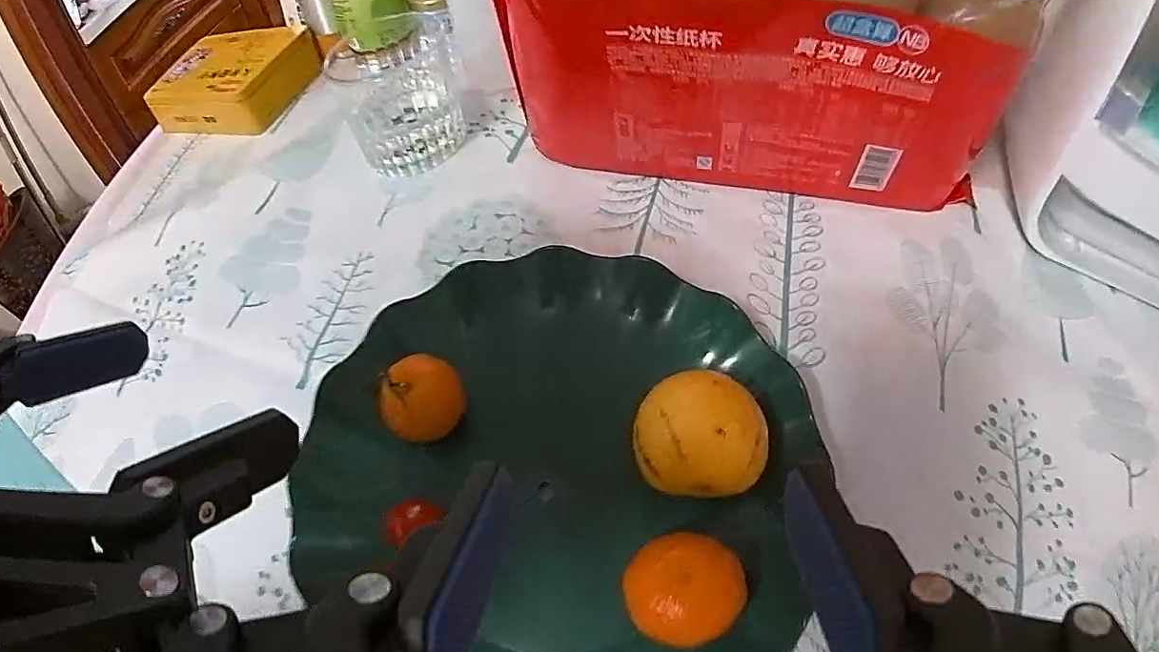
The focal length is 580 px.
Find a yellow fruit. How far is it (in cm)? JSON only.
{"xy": [701, 433], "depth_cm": 21.5}
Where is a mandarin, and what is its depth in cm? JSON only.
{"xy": [684, 589], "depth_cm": 19.7}
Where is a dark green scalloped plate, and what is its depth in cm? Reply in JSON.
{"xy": [551, 353], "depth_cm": 28.1}
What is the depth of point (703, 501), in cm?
24.4
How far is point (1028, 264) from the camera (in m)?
0.326
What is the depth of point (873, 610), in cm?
6.8
